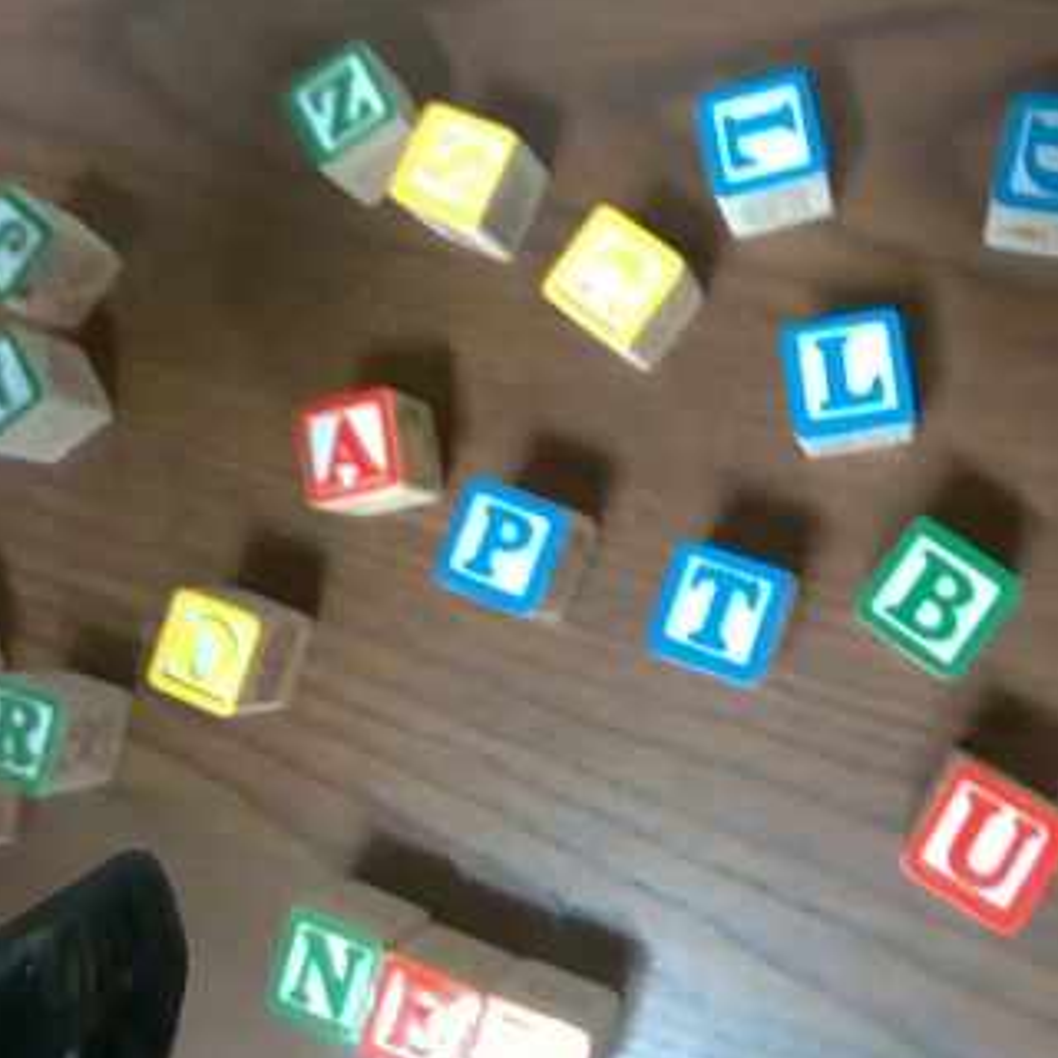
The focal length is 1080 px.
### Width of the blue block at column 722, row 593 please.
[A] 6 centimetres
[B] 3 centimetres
B

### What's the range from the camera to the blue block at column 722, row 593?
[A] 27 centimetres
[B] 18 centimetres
A

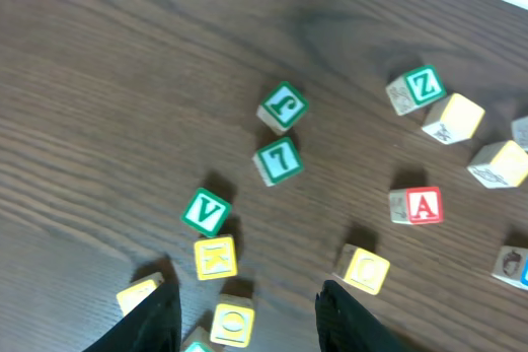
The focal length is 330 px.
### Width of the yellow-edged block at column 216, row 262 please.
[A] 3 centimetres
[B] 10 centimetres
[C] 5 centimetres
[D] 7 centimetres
A

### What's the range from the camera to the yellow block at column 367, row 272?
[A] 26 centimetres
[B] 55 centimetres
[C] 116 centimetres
A

